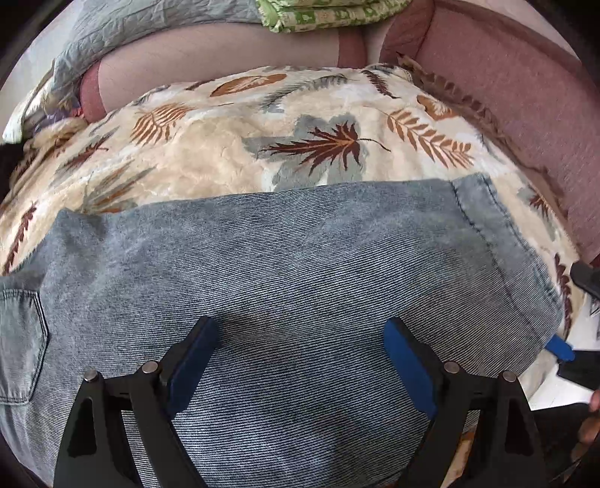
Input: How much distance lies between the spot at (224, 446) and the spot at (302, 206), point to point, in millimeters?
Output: 144 millimeters.
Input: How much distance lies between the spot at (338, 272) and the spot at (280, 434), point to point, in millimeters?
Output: 86 millimeters.
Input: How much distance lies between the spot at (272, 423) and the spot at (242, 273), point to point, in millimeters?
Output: 79 millimeters.
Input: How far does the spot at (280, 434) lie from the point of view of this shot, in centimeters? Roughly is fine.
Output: 8 centimeters.
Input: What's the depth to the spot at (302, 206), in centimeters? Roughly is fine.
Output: 15 centimeters.
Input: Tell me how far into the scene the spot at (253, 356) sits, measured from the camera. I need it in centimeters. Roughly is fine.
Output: 10 centimeters.
